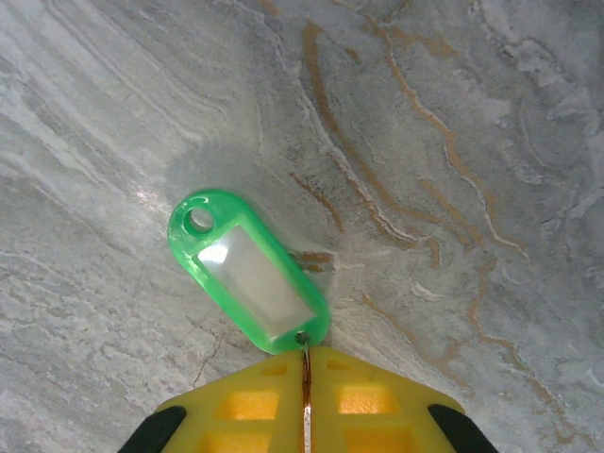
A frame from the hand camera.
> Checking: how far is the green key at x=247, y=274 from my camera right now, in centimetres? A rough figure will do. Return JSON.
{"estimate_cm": 9}
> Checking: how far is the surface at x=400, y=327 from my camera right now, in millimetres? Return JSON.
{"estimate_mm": 96}
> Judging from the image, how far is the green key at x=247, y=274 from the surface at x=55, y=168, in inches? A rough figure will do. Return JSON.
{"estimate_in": 2}
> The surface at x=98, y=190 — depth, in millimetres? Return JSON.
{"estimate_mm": 84}
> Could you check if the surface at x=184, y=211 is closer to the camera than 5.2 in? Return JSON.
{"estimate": true}
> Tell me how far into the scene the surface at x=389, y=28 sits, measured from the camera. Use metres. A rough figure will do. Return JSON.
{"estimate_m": 0.07}
